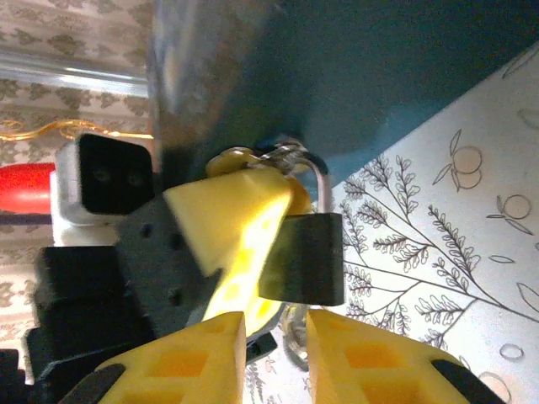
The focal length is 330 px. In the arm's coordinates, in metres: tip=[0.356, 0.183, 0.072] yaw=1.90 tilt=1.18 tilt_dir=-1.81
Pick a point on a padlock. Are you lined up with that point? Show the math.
Padlock: at (302, 257)
Going straight down, the gripper lands at: (421, 303)
Offset right in the image ≈ -0.005 m
Offset up in the image ≈ 0.019 m
Image right, in the arm's axes = (cos(yaw), sin(yaw)) = (cos(1.90), sin(1.90)) = (-0.323, 0.946)
Image up, in the arm's axes = (-sin(yaw), cos(yaw)) = (-0.946, -0.323)
Move = offset right × image right + offset up × image up = -0.005 × (-0.323, 0.946) + 0.019 × (-0.946, -0.323) = (-0.016, -0.011) m
New position = tip + move = (0.356, 0.183) + (-0.016, -0.011) = (0.340, 0.172) m
Distance to move = √((-0.016)² + (-0.011)²) = 0.019 m
Lined up (within 0.02 m)? 0.019 < 0.02, so yes
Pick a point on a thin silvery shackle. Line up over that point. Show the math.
Thin silvery shackle: at (321, 187)
Going straight down, the gripper lands at: (421, 303)
Offset right in the image ≈ 0.000 m
Offset up in the image ≈ 0.040 m
Image right, in the arm's axes = (cos(yaw), sin(yaw)) = (cos(1.90), sin(1.90)) = (-0.323, 0.946)
Image up, in the arm's axes = (-sin(yaw), cos(yaw)) = (-0.946, -0.323)
Move = offset right × image right + offset up × image up = 0.000 × (-0.323, 0.946) + 0.040 × (-0.946, -0.323) = (-0.038, -0.013) m
New position = tip + move = (0.356, 0.183) + (-0.038, -0.013) = (0.318, 0.170) m
Distance to move = √((-0.038)² + (-0.013)²) = 0.040 m
Lined up before the move (within 0.02 m)? 0.040 ≥ 0.02, so no
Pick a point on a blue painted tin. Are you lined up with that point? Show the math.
Blue painted tin: at (379, 67)
Going straight down, the gripper lands at: (421, 303)
Offset right in the image ≈ 0.026 m (measured in the arm's xy plane; from this camera angle, the point appears left of the landing spot)
Offset up in the image ≈ 0.068 m
Image right, in the arm's axes = (cos(yaw), sin(yaw)) = (cos(1.90), sin(1.90)) = (-0.323, 0.946)
Image up, in the arm's axes = (-sin(yaw), cos(yaw)) = (-0.946, -0.323)
Move = offset right × image right + offset up × image up = 0.026 × (-0.323, 0.946) + 0.068 × (-0.946, -0.323) = (-0.073, 0.003) m
New position = tip + move = (0.356, 0.183) + (-0.073, 0.003) = (0.283, 0.186) m
Distance to move = √((-0.073)² + 0.003²) = 0.073 m
Lined up (within 0.02 m)? 0.073 ≥ 0.02, so no
